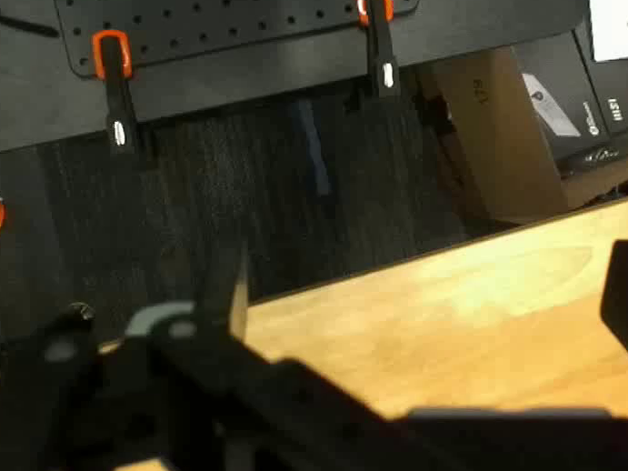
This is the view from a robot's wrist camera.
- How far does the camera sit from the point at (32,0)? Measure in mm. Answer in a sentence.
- The z-distance from the camera to the point at (32,0) is 547mm.
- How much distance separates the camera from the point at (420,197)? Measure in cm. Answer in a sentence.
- Looking through the camera, the point at (420,197) is about 133.8cm away.
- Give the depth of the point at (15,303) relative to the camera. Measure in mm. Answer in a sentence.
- The point at (15,303) is at a depth of 1308mm.
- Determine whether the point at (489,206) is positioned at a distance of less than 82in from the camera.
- Yes
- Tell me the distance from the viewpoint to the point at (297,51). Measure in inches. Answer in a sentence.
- Looking through the camera, the point at (297,51) is about 22.2in away.
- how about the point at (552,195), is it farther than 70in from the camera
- No
